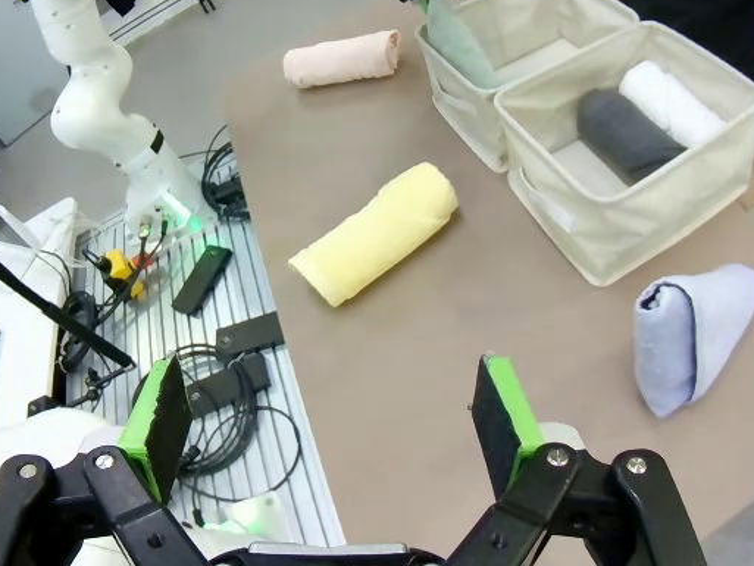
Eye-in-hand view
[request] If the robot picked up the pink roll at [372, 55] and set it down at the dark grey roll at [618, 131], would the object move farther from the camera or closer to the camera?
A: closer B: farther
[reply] A
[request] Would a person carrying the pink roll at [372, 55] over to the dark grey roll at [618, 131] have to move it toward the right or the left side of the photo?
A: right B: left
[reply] A
